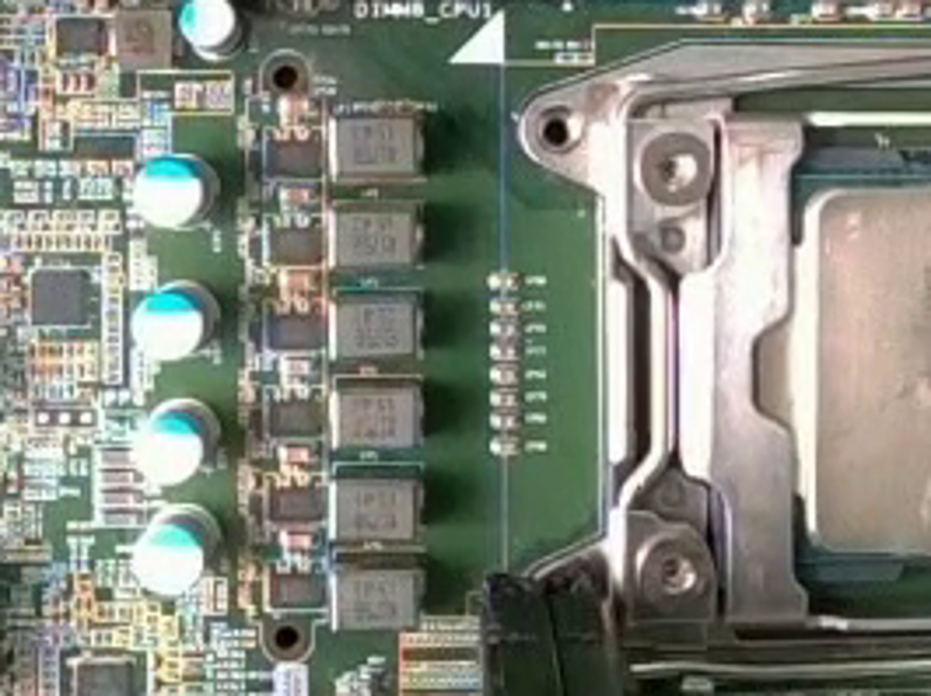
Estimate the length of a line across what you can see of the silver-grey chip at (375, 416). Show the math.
Real size ≈ 1.0 cm
Endpoints: (330, 416), (421, 416)
Size in the image = 421 − 330 = 91 px
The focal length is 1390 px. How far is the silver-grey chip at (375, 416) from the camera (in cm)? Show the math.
Depth = focal length × real size ÷ size in the image = 1390 × 1.0 ÷ 91 = 15.3 cm
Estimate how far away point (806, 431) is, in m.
0.161
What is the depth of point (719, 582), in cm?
16.2
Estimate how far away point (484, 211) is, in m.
0.167
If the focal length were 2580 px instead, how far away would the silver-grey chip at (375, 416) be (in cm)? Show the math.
Depth = focal length × real size ÷ size in the image = 2580 × 1.0 ÷ 91 = 28.4 cm
